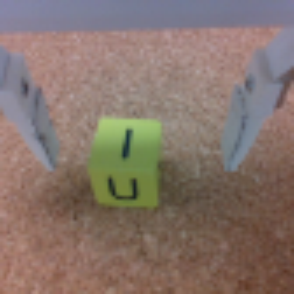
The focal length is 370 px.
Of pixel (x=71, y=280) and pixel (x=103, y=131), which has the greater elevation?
Pixel (x=103, y=131)

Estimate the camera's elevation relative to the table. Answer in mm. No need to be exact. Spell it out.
One hundred seventy-seven millimetres

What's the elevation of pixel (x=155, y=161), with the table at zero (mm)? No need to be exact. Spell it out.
Thirty-three millimetres

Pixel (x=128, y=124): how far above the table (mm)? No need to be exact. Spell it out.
Thirty-five millimetres

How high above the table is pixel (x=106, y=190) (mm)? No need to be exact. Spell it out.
Seventeen millimetres

